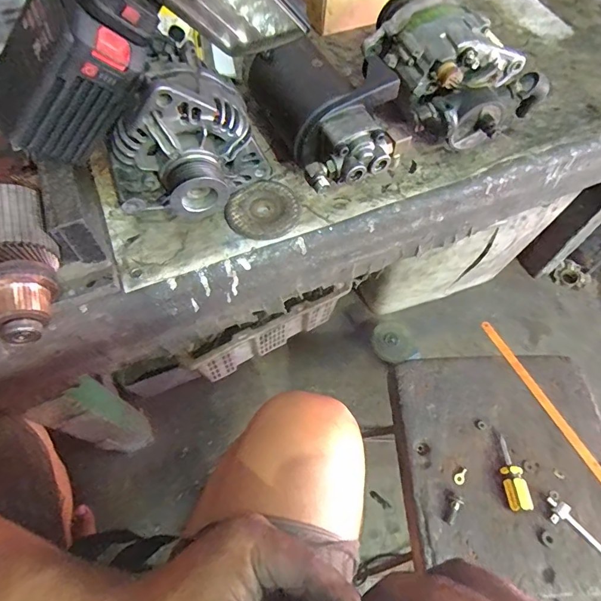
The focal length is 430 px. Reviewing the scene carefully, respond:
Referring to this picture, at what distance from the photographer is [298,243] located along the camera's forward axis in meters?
0.532

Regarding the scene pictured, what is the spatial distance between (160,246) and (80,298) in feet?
0.343

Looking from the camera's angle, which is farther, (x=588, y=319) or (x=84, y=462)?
(x=588, y=319)

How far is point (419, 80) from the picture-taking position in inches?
20.83

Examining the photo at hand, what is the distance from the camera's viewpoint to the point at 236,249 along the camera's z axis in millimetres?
519

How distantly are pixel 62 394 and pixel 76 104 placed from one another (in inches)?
14.57

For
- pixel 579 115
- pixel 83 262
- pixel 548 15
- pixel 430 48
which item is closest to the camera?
pixel 83 262

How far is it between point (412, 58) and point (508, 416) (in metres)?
0.460

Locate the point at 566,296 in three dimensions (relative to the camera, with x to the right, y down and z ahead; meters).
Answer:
(0.731, -0.014, 1.160)

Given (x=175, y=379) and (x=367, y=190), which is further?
(x=175, y=379)

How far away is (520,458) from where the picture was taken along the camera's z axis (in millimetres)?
493

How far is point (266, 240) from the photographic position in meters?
0.523

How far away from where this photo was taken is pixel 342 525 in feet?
1.277

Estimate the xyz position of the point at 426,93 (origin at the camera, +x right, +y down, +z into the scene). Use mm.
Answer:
(164, -271, 537)

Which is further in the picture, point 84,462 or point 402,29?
point 84,462

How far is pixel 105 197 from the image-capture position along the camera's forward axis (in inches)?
21.28

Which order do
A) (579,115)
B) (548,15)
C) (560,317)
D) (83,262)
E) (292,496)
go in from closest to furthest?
1. (292,496)
2. (83,262)
3. (579,115)
4. (548,15)
5. (560,317)

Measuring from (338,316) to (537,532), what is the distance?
72.9cm

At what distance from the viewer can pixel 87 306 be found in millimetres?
474

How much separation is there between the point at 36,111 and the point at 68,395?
37.3cm

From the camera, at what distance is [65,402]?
604 millimetres

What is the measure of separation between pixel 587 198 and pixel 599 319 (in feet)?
1.141

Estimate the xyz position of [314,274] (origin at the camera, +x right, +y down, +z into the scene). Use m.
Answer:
(0.020, -0.037, 0.588)
